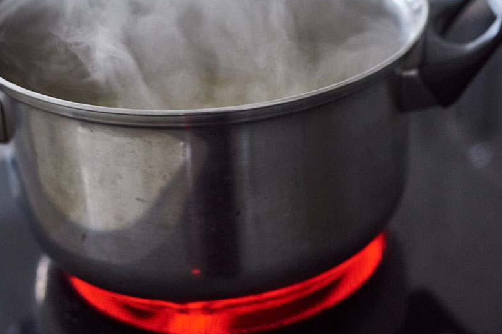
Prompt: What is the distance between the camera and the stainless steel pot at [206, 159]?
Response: 64.5 cm

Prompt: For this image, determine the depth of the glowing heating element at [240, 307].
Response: 73.1 cm

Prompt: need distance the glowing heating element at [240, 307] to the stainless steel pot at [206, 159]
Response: 10.9 cm

